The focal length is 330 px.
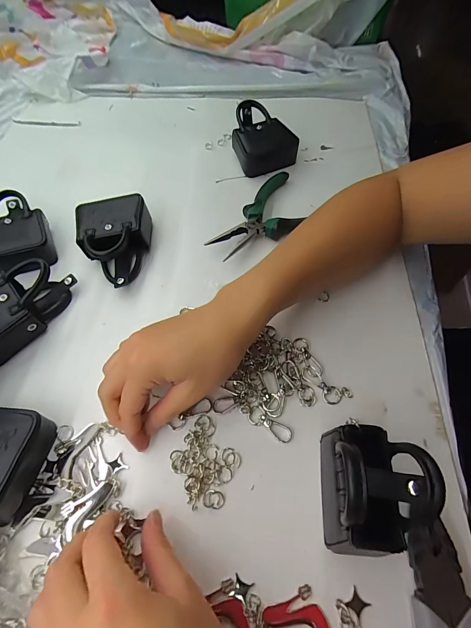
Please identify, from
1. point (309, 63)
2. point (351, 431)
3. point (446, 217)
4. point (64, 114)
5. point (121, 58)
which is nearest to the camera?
point (351, 431)

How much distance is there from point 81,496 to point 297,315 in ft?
0.780

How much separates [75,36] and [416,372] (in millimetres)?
790

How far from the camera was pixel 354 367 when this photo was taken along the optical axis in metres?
0.301

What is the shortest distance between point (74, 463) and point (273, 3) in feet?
2.437

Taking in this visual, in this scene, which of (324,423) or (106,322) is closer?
(324,423)

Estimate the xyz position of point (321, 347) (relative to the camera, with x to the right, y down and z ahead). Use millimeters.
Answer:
(81, 31, 311)

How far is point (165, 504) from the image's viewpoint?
24.9 cm

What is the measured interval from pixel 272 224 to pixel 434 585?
329 mm

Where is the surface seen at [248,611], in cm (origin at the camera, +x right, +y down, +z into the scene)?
(0.8, 19.4, 21.5)

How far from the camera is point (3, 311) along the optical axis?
0.301 metres

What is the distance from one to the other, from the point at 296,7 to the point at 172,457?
0.722 meters

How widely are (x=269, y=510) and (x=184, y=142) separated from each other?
1.555 ft

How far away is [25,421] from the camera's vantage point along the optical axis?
251mm

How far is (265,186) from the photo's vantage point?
42.2 centimetres

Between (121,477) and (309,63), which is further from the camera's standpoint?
(309,63)

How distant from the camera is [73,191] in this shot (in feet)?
1.548

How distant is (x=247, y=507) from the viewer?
0.813ft

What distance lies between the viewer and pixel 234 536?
0.239 metres

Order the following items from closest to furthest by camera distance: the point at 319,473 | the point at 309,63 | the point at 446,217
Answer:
the point at 319,473
the point at 446,217
the point at 309,63

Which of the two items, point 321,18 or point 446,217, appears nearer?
point 446,217

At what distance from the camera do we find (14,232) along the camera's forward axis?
35.6 centimetres

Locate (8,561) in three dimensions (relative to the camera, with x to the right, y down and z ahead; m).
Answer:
(-0.158, 0.173, 0.230)
